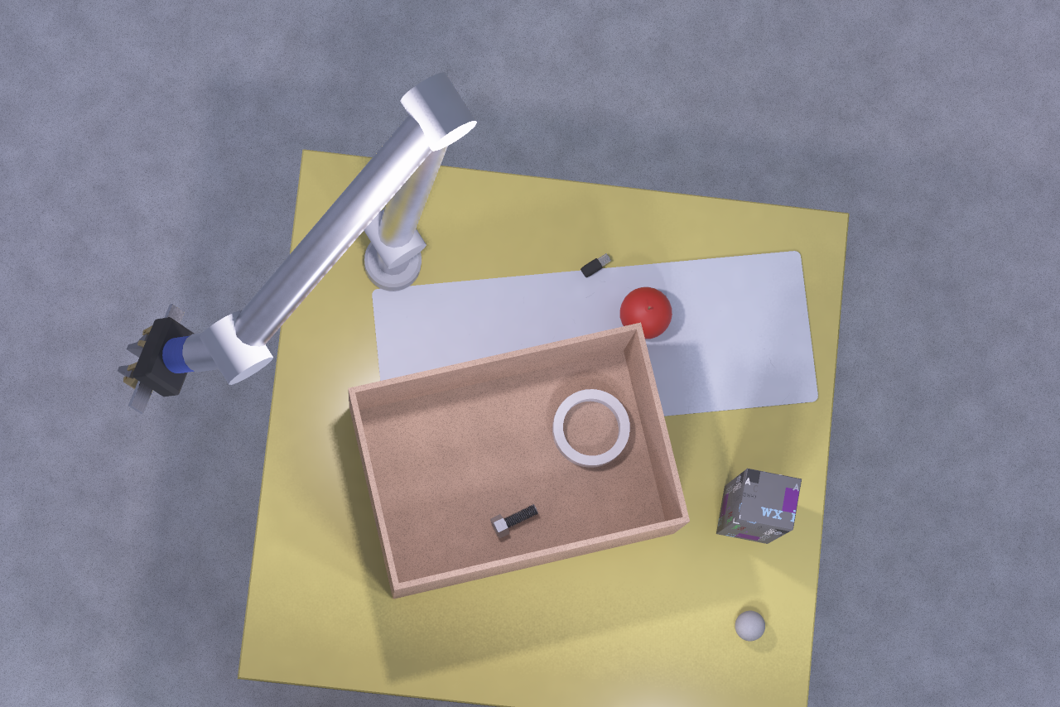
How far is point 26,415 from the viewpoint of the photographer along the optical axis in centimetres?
420.8

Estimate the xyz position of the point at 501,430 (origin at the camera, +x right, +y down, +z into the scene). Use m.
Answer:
(-0.038, 0.101, 3.310)

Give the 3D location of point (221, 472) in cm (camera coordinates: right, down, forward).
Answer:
(-52.0, 20.0, 421.3)

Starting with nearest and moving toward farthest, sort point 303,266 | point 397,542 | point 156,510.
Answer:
point 303,266, point 397,542, point 156,510

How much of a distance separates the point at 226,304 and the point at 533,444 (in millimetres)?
1104

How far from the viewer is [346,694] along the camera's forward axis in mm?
4166

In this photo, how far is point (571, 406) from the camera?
3.305m

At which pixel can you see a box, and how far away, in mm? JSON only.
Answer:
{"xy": [758, 506], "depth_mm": 3113}

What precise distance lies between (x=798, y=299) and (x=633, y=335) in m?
0.282

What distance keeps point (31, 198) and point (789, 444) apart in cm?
156.6

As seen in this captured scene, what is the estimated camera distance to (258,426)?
4230mm

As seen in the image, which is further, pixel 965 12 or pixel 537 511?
pixel 965 12

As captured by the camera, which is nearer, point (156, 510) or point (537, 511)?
point (537, 511)

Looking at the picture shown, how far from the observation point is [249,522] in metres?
4.203

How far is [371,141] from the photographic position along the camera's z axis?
432.3 cm

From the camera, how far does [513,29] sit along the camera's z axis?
437.1cm

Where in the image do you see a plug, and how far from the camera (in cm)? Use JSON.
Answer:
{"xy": [595, 265], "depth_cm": 334.4}

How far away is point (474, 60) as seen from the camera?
4.358 m

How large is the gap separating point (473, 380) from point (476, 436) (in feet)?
0.262
